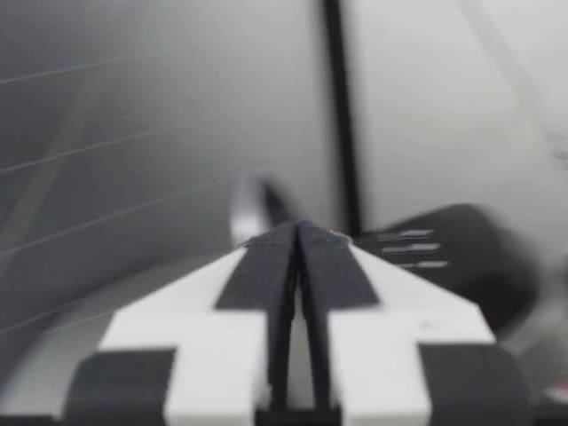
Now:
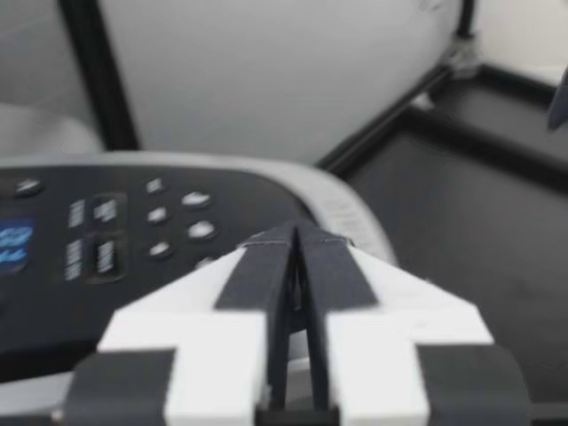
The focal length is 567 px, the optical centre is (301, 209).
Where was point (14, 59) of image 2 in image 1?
[308, 219]
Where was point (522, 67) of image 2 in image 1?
out of view
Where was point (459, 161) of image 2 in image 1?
out of view
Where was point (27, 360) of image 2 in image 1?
hidden
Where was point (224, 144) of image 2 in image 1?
hidden
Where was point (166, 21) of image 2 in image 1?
[402, 199]
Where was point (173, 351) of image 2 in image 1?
on the gripper
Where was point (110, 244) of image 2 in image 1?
hidden
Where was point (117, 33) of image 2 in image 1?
[371, 205]
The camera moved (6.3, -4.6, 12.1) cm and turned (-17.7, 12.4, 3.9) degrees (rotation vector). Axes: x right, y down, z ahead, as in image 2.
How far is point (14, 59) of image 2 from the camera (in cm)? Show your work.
Same point in image 1: (308, 219)
Lens distortion: small
Corrected for the turn = (308, 219) rotated by (17.7, -12.4, -3.9) degrees = (175, 41)
Disparity in x = 175 - 14 = 161 px
Pixels from centre = 175 - 301 = -126 px
Depth = (focal length * move right - pixels from centre * move ahead) / disparity = (567 * 6.3 - (-126) * 12.1) / 161 = (3572.1 - (-1524.6)) / 161 = 5096.7 / 161 = 31.7 cm
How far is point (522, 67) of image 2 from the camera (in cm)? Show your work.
Same point in image 1: out of view, so can't triangulate
Depth by eye ≈ 68.7 cm
